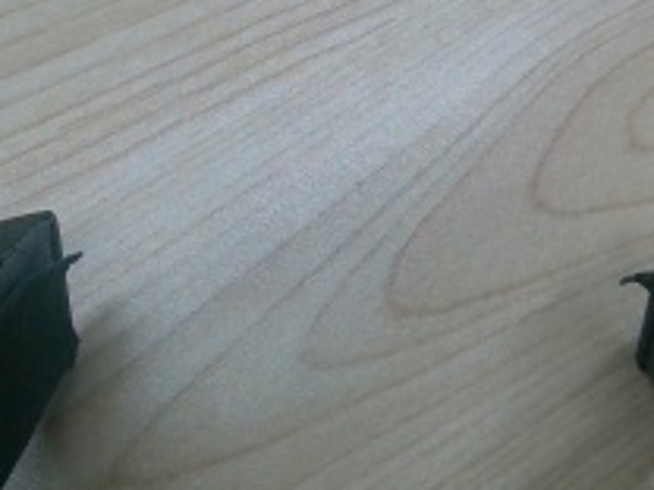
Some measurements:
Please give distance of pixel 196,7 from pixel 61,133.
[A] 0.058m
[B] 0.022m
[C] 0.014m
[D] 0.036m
[D]

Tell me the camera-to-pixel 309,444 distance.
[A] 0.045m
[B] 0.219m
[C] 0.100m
[C]

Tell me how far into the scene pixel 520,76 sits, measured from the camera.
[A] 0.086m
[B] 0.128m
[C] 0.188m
[B]

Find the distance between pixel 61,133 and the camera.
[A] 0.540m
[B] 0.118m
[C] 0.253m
[B]

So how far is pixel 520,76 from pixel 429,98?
0.018m

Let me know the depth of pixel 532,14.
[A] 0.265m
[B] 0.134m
[B]

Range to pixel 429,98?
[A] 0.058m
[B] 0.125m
[B]

